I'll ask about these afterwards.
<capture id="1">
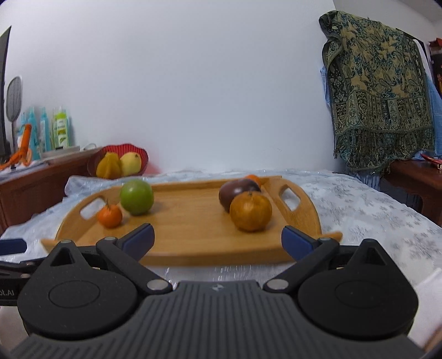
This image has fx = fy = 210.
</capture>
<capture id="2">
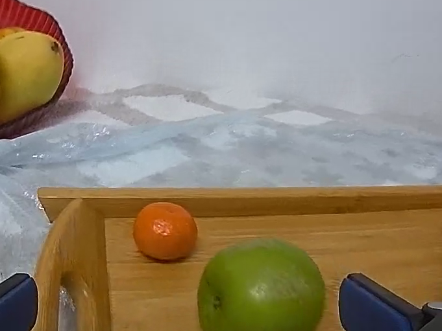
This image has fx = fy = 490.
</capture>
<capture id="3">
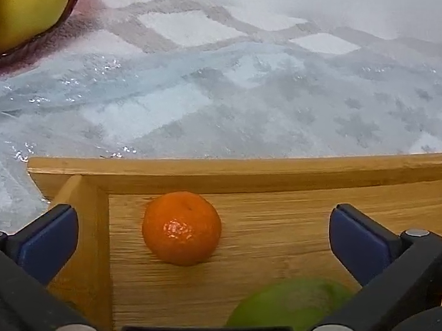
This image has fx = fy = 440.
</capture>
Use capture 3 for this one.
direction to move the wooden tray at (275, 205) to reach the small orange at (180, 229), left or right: left
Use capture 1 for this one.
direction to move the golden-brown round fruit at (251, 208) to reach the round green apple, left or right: left
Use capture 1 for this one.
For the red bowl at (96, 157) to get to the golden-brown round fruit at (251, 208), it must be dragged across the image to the right.
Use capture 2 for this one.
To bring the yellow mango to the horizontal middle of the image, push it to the right.
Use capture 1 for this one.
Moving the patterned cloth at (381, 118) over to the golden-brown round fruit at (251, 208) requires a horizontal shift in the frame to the left.
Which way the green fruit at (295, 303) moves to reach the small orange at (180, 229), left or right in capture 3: left.
